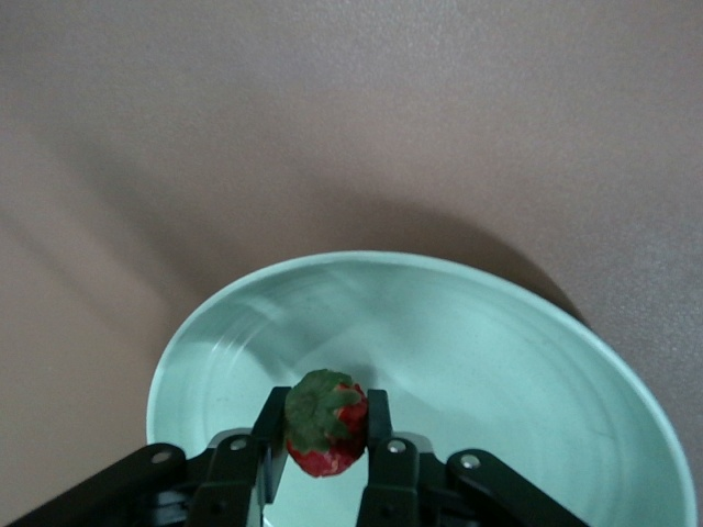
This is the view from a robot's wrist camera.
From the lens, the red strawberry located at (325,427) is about 13.6 cm away.
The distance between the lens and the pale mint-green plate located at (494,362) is 15.3 cm.
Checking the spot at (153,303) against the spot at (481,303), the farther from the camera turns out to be the spot at (153,303).
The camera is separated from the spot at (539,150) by 13.2 cm.
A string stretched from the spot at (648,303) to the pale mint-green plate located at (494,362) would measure 5.3 cm.
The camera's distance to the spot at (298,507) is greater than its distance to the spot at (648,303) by 5.8 cm.
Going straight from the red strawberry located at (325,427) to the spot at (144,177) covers 11.9 cm.
